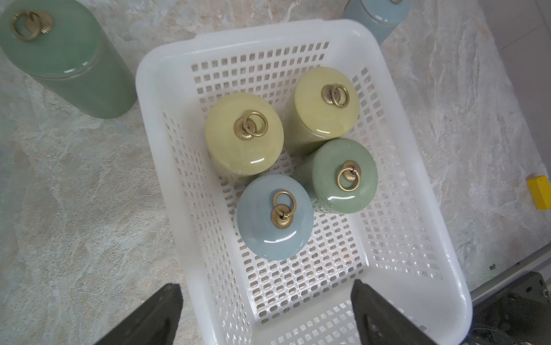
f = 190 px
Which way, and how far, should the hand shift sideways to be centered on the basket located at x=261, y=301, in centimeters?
Roughly 1.1 centimeters to the left.

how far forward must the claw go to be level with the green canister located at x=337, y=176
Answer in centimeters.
Around 11.8 centimeters forward.

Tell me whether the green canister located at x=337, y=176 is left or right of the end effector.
right

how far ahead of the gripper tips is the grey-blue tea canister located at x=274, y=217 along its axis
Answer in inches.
Around 3.2 inches forward.

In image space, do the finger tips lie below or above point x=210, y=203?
In the 2D image, the finger tips are below point x=210, y=203.

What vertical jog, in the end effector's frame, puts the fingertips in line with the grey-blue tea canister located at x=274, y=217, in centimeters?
Move 2.3 centimeters down.

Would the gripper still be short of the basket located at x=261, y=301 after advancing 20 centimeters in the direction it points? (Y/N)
N

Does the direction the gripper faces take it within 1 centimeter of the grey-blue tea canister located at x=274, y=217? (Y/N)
N

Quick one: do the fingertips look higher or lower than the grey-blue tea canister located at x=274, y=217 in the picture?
In the picture, the fingertips appear lower than the grey-blue tea canister located at x=274, y=217.

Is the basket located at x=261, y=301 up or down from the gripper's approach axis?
It's down in the gripper's frame.

